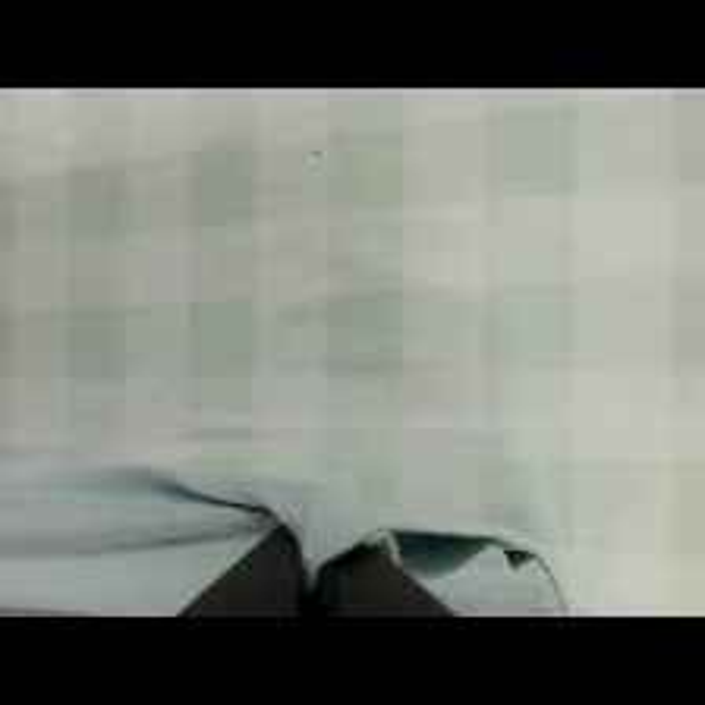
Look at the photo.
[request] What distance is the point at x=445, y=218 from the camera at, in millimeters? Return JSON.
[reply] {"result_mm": 355}
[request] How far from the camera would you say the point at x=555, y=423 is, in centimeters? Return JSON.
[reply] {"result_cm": 33.3}
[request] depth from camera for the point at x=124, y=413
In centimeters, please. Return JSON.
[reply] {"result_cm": 40.9}
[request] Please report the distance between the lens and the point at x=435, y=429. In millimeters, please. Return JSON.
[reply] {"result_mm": 351}
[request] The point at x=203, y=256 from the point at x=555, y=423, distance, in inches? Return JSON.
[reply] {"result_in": 8.0}
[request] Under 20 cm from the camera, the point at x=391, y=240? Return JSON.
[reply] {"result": false}
